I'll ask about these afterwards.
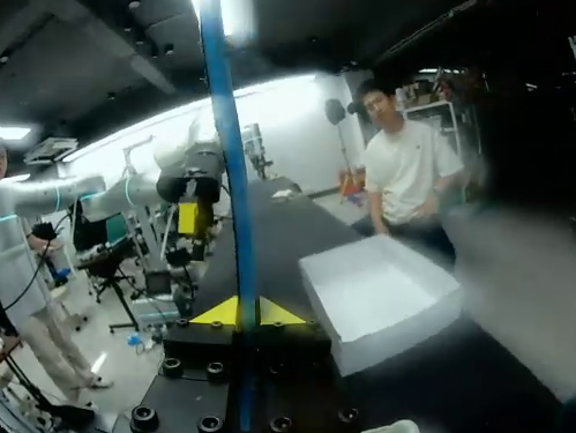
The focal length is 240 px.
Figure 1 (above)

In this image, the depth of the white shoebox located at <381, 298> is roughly 58.7cm.
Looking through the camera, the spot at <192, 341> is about 6.8cm away.
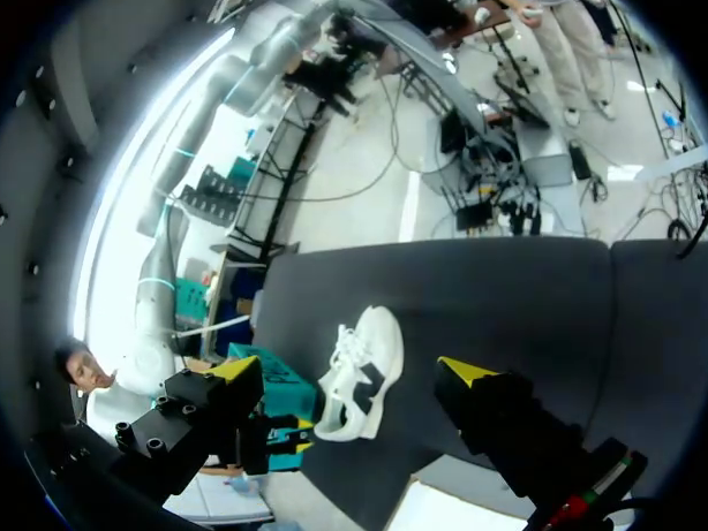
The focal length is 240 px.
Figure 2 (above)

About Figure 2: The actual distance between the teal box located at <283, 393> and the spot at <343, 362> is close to 22.5cm.
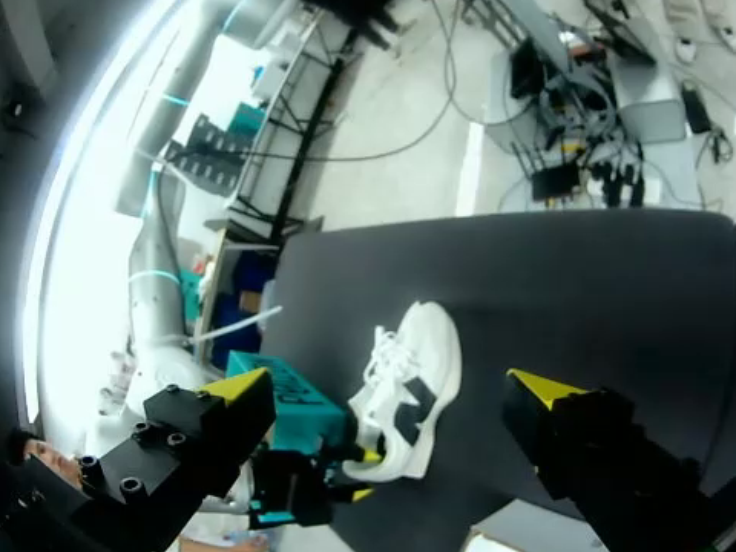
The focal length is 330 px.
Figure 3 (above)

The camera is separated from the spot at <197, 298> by 262.0cm.
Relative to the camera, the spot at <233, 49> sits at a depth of 260.8cm.
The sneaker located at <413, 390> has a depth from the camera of 42.4cm.
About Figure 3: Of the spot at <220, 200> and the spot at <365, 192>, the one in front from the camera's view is the spot at <365, 192>.
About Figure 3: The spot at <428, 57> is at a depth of 213.1cm.
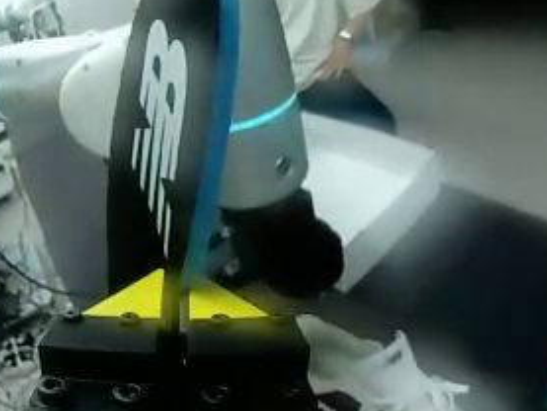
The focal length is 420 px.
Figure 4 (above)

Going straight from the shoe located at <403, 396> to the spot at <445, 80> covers 276.4cm.
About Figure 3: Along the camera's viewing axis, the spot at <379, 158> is 227.5cm out.
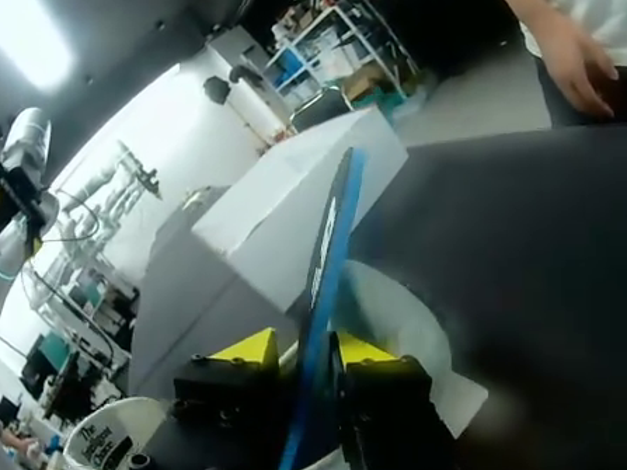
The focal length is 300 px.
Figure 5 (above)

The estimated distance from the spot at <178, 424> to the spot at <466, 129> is 231.7cm.
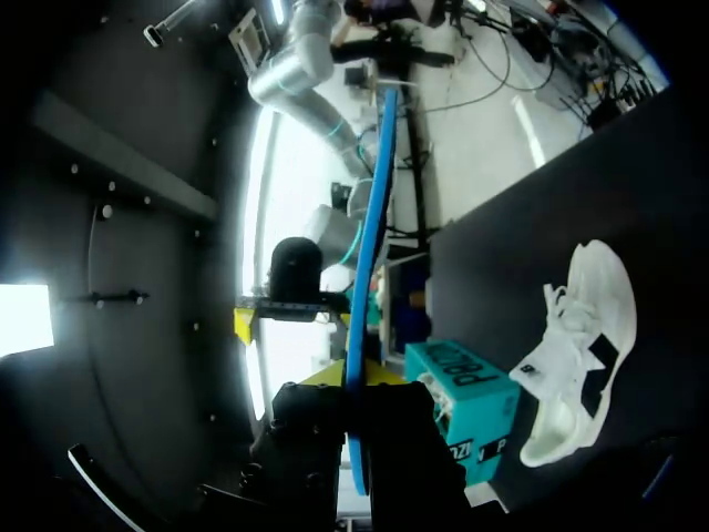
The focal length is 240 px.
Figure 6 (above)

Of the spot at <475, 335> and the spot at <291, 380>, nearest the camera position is the spot at <475, 335>.
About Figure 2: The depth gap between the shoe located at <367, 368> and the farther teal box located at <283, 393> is 9.6cm.
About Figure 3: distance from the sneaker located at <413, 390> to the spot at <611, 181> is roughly 95.3cm
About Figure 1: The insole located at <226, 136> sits 8.3cm from the camera.
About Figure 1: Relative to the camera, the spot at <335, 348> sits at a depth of 41.4cm.
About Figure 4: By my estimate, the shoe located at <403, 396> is 39.2cm from the camera.
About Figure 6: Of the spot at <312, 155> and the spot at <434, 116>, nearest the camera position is the spot at <434, 116>.
